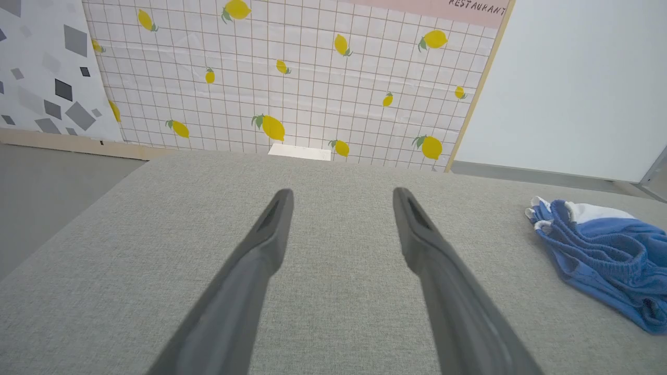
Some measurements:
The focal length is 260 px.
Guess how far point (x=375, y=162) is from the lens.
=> 98.3 centimeters.
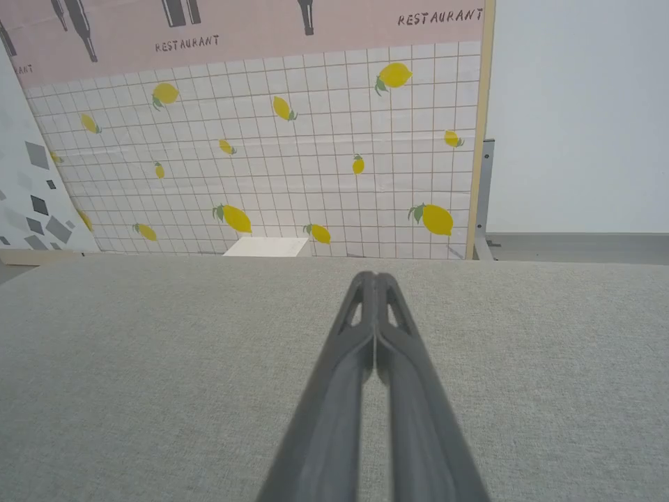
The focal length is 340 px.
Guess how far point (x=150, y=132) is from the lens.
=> 98.7 centimeters.
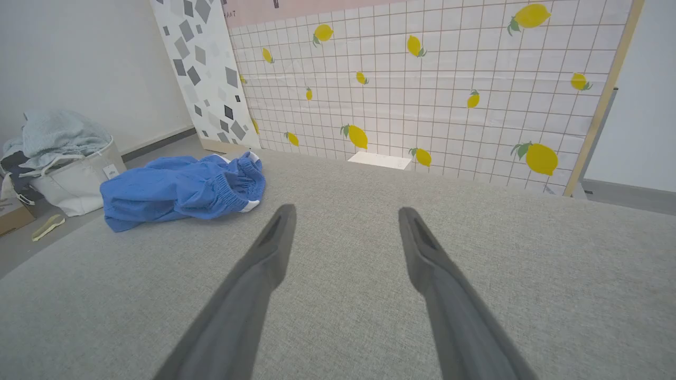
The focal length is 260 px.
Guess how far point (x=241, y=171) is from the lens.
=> 39.0 centimeters.
